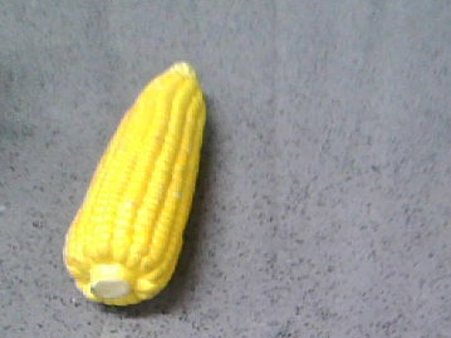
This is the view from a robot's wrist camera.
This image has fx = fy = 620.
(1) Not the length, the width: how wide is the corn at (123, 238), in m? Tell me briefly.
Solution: To fit around the corn at (123, 238), the fingers should spread 0.047 meters.
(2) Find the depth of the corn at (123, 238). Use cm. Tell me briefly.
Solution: The corn at (123, 238) lies at roughly 26.6 centimeters from the camera.
